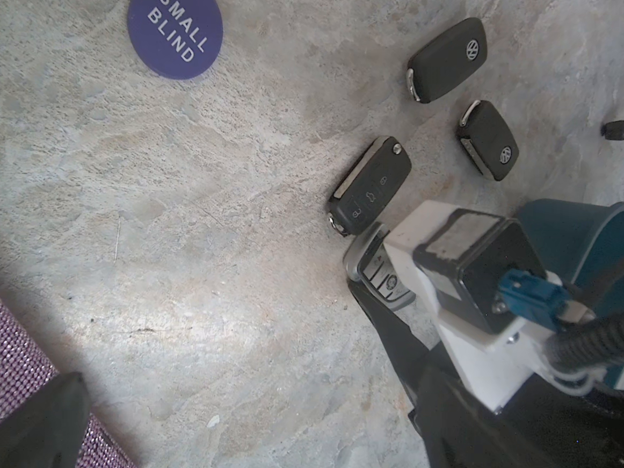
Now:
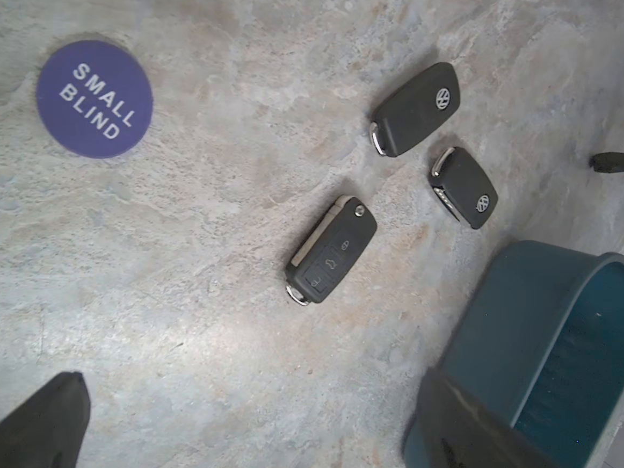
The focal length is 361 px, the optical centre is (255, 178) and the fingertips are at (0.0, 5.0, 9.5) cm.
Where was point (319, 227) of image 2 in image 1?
[359, 164]
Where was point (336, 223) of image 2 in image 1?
[375, 161]
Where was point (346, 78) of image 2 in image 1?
[385, 27]
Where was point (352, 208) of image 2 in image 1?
[389, 146]
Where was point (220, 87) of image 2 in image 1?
[278, 25]
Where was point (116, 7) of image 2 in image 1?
out of view
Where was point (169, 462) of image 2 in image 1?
[219, 380]
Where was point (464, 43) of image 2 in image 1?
[489, 4]
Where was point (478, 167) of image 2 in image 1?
[502, 120]
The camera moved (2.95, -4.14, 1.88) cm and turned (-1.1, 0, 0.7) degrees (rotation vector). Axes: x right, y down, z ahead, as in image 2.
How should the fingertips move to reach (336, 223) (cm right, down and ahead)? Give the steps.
Match in image 1: (375, 161)
Lens distortion: small
Without the rotation = (375, 161) rotated by (1.1, 0, -0.7) degrees = (375, 153)
Disparity in y = 153 - 223 = -70 px
Pixels from centre = 153 - 178 = -25 px
Depth = (focal length · move down - pixels from centre · move ahead) / disparity = (361 · (-4.14) - (-25) · 1.88) / (-70) = (-1494.54 - (-47)) / (-70) = -1447.54 / (-70) = 20.7 cm
Right of the camera ≈ 4.7 cm
Down from the camera ≈ 2.4 cm
From the fingertips = (right, down, depth) - fingertips = (4.7, 2.4, 20.7) - (0.0, 5.0, 9.5) = (4.7, -2.6, 11.2) cm
If I closed now, would that point be between the fingertips? no
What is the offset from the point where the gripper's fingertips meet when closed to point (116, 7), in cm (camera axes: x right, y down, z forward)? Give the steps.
Match in image 1: out of view, so can't triangulate
Depth by eye ≈ 15.5 cm
Right of the camera ≈ -6.0 cm
Down from the camera ≈ -6.9 cm
From the fingertips = (right, down, depth) - fingertips = (-6.0, -6.9, 15.5) - (0.0, 5.0, 9.5) = (-6.0, -11.9, 6.0) cm
If I closed now, would that point be between the fingertips? no
